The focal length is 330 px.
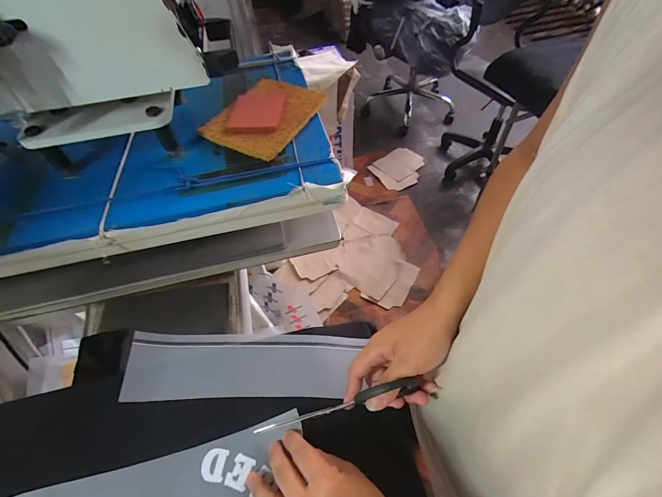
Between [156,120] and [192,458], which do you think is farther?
[156,120]

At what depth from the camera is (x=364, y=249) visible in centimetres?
165.1

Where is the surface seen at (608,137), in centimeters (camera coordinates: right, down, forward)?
(14.6, -5.8, 17.3)

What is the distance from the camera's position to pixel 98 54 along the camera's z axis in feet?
1.311

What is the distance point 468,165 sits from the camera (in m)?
2.042

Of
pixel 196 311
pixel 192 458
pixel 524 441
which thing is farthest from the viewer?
pixel 196 311

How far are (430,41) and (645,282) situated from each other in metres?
1.957

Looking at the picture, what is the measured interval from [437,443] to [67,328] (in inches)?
43.67

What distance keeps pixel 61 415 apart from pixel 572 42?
5.022 ft

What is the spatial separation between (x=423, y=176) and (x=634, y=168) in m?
1.977

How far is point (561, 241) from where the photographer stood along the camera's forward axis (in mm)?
196

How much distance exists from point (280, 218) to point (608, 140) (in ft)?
1.194

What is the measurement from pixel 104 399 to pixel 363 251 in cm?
132.7

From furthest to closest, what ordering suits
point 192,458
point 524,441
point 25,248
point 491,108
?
point 491,108 → point 25,248 → point 192,458 → point 524,441

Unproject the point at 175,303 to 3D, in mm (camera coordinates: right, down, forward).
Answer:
(-294, 104, 623)

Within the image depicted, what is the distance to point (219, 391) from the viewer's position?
1.313 feet

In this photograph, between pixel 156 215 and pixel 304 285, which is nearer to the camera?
pixel 156 215

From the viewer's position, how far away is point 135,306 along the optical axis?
589 mm

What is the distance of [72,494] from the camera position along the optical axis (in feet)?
1.133

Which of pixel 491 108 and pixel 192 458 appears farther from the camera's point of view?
pixel 491 108

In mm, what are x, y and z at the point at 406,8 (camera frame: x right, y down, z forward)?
(397, -1263, 1731)

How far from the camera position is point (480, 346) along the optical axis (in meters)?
0.279

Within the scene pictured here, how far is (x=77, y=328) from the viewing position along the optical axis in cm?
102.4
